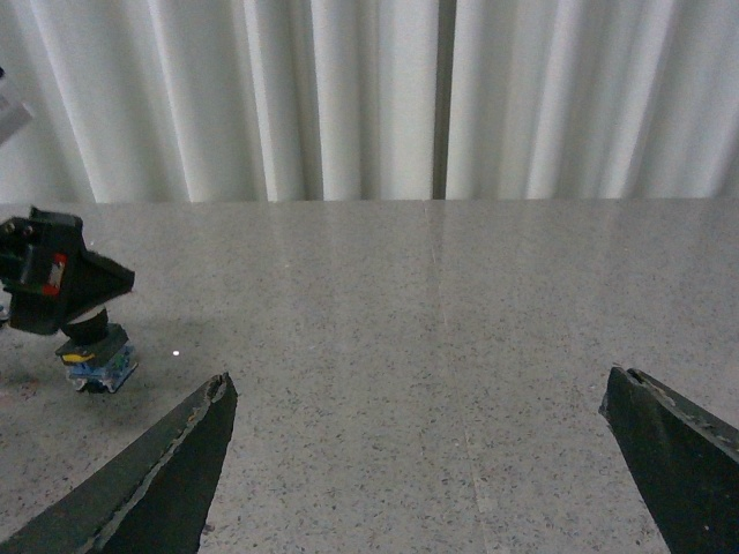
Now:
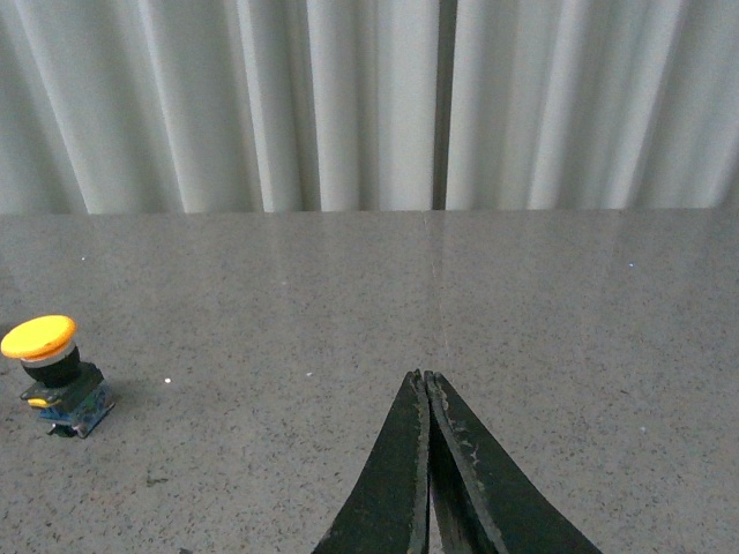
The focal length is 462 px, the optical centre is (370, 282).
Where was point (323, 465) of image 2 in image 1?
[326, 428]
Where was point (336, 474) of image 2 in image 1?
[338, 436]
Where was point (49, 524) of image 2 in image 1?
[65, 478]
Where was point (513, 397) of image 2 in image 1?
[508, 368]
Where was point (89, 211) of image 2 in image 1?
[97, 200]
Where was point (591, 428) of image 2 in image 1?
[584, 396]
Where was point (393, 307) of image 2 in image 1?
[393, 287]
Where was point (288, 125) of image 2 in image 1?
[291, 116]
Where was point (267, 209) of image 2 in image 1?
[270, 198]
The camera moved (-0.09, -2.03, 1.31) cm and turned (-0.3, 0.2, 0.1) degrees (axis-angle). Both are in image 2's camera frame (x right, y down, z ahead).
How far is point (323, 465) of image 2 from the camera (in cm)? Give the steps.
Match in image 1: (326, 428)
Lens distortion: small
Without the rotation = (326, 428) rotated by (0.3, -0.2, -0.1) degrees = (325, 425)
Shift in y = 425 - 465 = -40 px
Pixels from centre = 425 - 282 = 143 px
Depth = (focal length · move down - pixels from centre · move ahead) / shift = (462 · (-2.03) - 143 · 1.31) / (-40) = (-937.86 - 187.33) / (-40) = -1125.19 / (-40) = 28.1 cm
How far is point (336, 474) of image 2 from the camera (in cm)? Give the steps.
Match in image 1: (338, 436)
Lens distortion: small
Without the rotation = (338, 436) rotated by (0.3, -0.2, -0.1) degrees = (337, 433)
Shift in y = 433 - 474 = -41 px
Pixels from centre = 433 - 282 = 151 px
Depth = (focal length · move down - pixels from centre · move ahead) / shift = (462 · (-2.03) - 151 · 1.31) / (-41) = (-937.86 - 197.81) / (-41) = -1135.67 / (-41) = 27.7 cm
